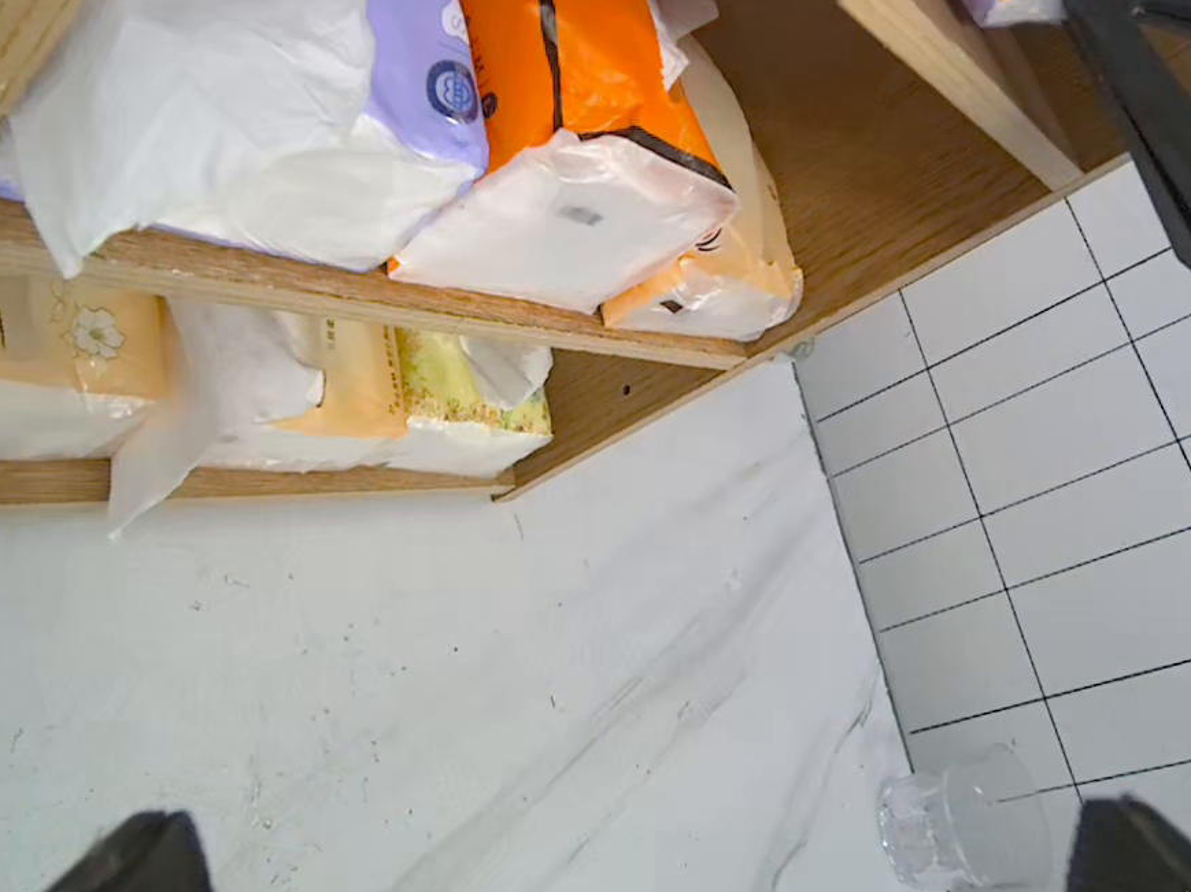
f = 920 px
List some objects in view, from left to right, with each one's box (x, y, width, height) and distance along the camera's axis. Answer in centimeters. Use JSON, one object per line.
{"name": "yellow tissue pack", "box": [203, 314, 203, 157], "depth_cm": 36.8}
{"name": "yellow tissue pack", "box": [380, 329, 172, 149], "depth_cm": 40.9}
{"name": "yellow tissue pack", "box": [602, 36, 201, 305], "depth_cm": 34.0}
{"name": "clear plastic cup", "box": [879, 748, 176, 143], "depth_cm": 65.8}

